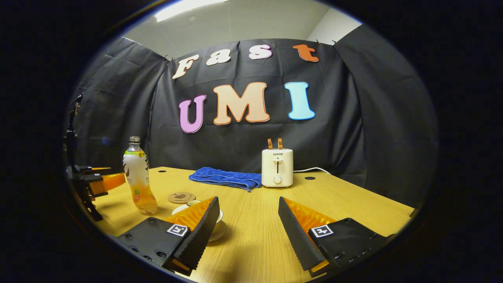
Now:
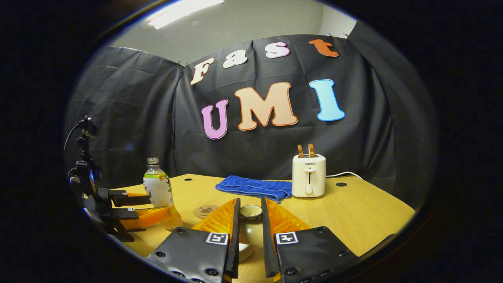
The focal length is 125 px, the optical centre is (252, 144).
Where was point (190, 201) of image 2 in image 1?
[164, 189]
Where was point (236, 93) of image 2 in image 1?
[215, 90]
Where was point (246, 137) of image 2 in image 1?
[220, 132]
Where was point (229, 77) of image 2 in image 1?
[210, 74]
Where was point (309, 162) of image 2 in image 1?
[277, 152]
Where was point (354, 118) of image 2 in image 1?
[324, 118]
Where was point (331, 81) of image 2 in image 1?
[306, 84]
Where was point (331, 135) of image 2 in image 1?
[300, 132]
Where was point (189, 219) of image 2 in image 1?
[163, 204]
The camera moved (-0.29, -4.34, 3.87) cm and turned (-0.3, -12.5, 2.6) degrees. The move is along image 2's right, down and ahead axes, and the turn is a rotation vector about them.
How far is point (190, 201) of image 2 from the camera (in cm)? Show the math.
Same point in image 1: (164, 189)
Lens distortion: too large to triangulate
Depth by eye ≈ 42.1 cm
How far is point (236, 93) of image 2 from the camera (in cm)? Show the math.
Same point in image 1: (215, 90)
Lens distortion: too large to triangulate
Depth by eye ≈ 85.9 cm
